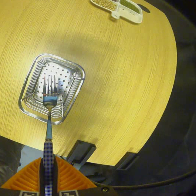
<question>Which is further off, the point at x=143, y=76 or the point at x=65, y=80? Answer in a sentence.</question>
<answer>That's the point at x=143, y=76.</answer>
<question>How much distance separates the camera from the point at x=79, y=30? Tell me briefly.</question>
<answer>Depth: 24.1 cm.</answer>
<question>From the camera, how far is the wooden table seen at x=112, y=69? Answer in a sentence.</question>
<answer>I'd estimate 27.5 cm.</answer>
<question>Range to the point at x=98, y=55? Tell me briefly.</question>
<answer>26.2 cm or so.</answer>
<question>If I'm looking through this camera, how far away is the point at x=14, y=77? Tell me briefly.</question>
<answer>Around 22.0 cm.</answer>
